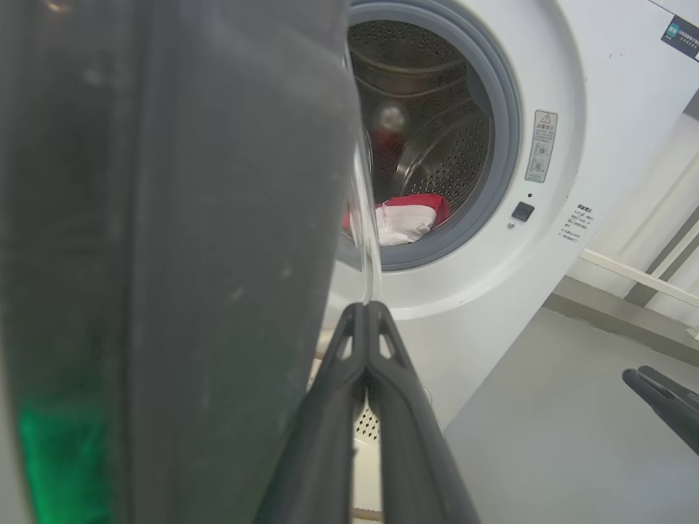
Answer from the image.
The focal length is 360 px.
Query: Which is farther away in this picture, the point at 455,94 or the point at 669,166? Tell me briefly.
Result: Probably the point at 669,166.
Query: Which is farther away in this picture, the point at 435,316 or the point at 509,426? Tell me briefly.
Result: Probably the point at 509,426.
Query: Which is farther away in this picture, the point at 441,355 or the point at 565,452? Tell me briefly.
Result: Probably the point at 565,452.
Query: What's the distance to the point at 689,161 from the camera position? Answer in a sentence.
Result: I'd say 103.2 cm.
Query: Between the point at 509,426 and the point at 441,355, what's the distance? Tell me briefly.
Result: Roughly 34.6 cm.
